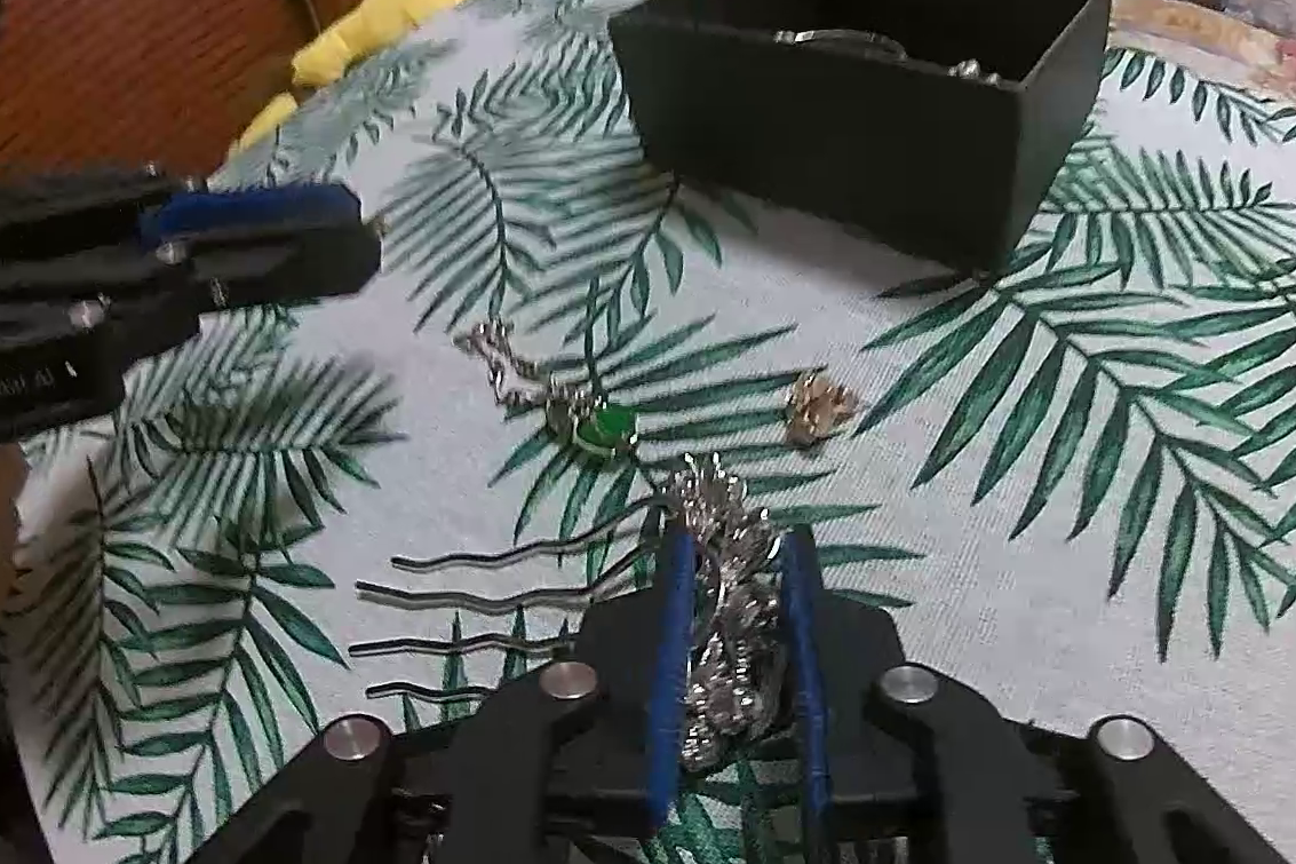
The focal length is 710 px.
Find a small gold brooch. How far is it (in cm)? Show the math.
Position in the image: (819, 403)
Edges: (786, 437), (839, 384)
Apparent size = √((839 − 786)² + (437 − 384)²) = 75 px
Actual size ≈ 1.7 cm
Depth = focal length × actual size / apparent size = 710 × 1.7 / 75 = 16.1 cm
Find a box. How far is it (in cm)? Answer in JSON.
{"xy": [834, 117], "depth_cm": 17.3}
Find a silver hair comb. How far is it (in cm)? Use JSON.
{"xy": [731, 615], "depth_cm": 12.1}
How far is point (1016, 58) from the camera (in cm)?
23.8
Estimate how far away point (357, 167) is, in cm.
28.2
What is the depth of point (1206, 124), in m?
0.22
